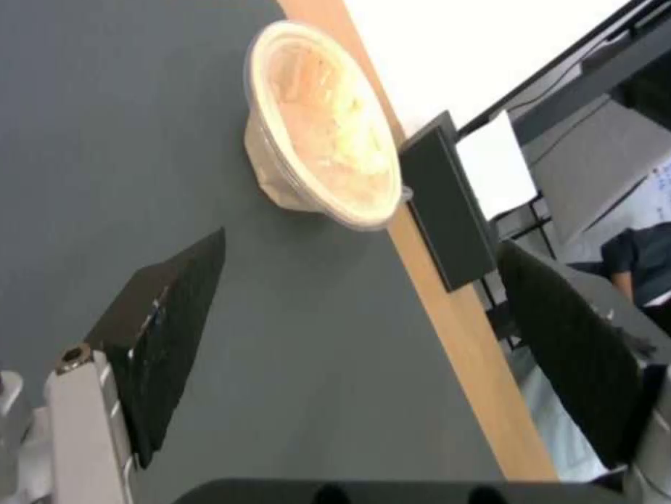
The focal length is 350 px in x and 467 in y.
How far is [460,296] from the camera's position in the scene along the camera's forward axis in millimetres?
648

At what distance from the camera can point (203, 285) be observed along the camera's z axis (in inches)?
4.37

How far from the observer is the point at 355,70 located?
1.245 feet

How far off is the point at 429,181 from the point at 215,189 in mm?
368

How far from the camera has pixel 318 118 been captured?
0.358m

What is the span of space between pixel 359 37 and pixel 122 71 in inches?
20.48

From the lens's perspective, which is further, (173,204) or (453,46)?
(453,46)

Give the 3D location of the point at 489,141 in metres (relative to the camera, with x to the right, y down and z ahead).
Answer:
(0.247, -0.134, 0.568)

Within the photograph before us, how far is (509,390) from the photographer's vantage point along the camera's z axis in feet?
2.313

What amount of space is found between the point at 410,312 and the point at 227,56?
0.313m

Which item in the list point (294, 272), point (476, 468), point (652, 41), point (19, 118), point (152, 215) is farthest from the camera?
point (652, 41)

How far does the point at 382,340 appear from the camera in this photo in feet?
1.292

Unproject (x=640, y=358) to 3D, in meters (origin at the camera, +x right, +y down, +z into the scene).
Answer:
(0.064, 0.017, 0.073)

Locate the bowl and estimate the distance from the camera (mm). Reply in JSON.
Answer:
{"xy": [320, 129], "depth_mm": 359}

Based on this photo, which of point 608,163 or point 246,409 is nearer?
point 246,409

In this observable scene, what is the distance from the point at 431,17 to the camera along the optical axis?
0.617 metres

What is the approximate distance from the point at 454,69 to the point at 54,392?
2.208 ft

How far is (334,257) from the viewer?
1.210 ft
